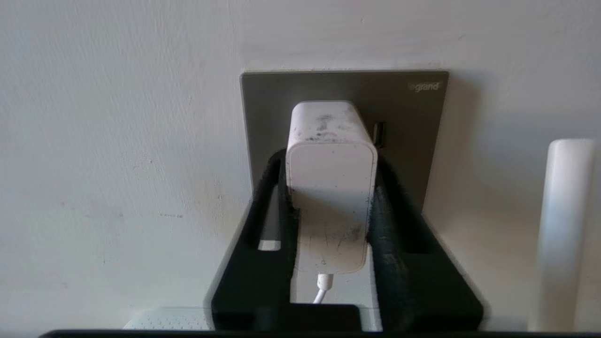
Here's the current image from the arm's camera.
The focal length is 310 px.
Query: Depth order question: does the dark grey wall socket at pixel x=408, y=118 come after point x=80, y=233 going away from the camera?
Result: No.
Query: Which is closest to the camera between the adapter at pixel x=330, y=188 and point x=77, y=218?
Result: Pretty sure it's the adapter at pixel x=330, y=188.
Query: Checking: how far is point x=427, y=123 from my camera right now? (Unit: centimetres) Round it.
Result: It's about 14 centimetres away.
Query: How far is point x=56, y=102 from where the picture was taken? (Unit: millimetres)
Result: Approximately 146 millimetres.
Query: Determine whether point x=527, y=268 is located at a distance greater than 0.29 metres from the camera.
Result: No.
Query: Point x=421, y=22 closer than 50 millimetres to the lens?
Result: No.
